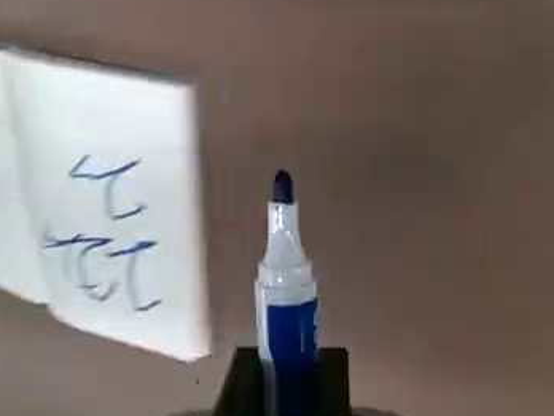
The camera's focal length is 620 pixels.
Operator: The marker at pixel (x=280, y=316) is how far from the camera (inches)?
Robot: 5.5 inches
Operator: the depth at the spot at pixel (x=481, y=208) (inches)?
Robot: 12.2 inches
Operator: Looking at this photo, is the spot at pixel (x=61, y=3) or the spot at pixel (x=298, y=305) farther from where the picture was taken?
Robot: the spot at pixel (x=61, y=3)
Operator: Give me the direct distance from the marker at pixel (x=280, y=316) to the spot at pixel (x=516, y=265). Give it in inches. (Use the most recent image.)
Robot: 8.5 inches
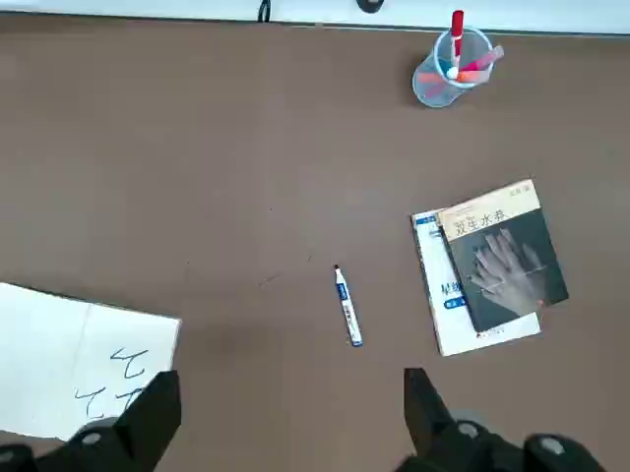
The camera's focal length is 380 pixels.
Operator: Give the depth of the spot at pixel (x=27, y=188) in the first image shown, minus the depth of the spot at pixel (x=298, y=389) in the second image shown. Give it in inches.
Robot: -6.5 inches
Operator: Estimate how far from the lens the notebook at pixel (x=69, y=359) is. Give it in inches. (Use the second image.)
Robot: 22.9 inches
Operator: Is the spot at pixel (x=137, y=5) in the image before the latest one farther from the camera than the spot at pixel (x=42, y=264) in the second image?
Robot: no
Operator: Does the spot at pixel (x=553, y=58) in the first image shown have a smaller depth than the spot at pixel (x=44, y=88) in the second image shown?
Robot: yes
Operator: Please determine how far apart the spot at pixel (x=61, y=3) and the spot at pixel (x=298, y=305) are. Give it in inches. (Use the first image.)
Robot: 11.9 inches
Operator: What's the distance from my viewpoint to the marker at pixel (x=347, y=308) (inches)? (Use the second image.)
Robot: 24.1 inches
